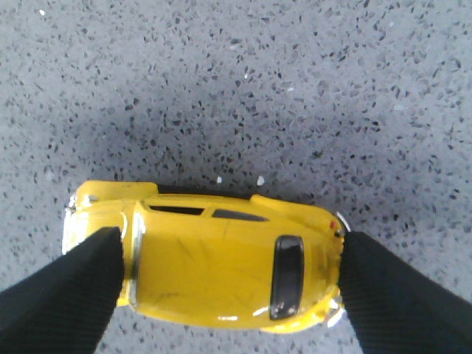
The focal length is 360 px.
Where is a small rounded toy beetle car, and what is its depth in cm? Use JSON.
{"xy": [212, 261], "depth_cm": 10.4}
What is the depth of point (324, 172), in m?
0.146
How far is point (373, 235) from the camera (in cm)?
14.3
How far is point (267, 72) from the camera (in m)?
0.150
